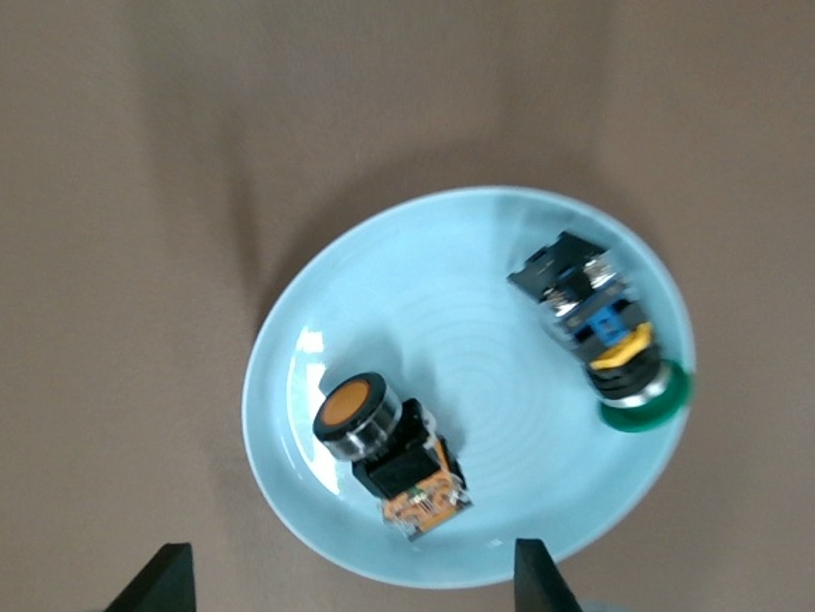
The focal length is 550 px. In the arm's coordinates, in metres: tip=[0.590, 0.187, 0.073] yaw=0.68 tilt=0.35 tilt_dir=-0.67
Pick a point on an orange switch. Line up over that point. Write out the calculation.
Orange switch: at (386, 455)
Where the gripper would land: (353, 455)
Gap right in the picture ~ 0.013 m
Gap up in the picture ~ -0.005 m
Picture right, in the arm's axes = (cos(yaw), sin(yaw)) = (cos(0.68), sin(0.68)) = (0.778, 0.629)
Picture up, in the arm's axes = (-sin(yaw), cos(yaw)) = (-0.629, 0.778)
Move = gap right * picture right + gap up * picture up = 0.013 * (0.778, 0.629) + (-0.005) * (-0.629, 0.778) = (0.013, 0.004) m
New position = tip + move = (0.590, 0.187) + (0.013, 0.004) = (0.603, 0.191) m
Distance to move = sqrt(0.013**2 + 0.004**2) = 0.014 m
Lined up before moving (within 0.02 m)? 0.014 < 0.02, so yes
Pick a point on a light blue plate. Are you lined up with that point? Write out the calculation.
Light blue plate: at (500, 383)
Where the gripper would land: (353, 455)
Gap right in the picture ~ 0.065 m
Gap up in the picture ~ 0.009 m
Picture right, in the arm's axes = (cos(yaw), sin(yaw)) = (cos(0.68), sin(0.68)) = (0.778, 0.629)
Picture up, in the arm's axes = (-sin(yaw), cos(yaw)) = (-0.629, 0.778)
Move = gap right * picture right + gap up * picture up = 0.065 * (0.778, 0.629) + 0.009 * (-0.629, 0.778) = (0.045, 0.048) m
New position = tip + move = (0.590, 0.187) + (0.045, 0.048) = (0.635, 0.235) m
Distance to move = sqrt(0.045**2 + 0.048**2) = 0.066 m
Lined up (within 0.02 m)? 0.066 >= 0.02, so no
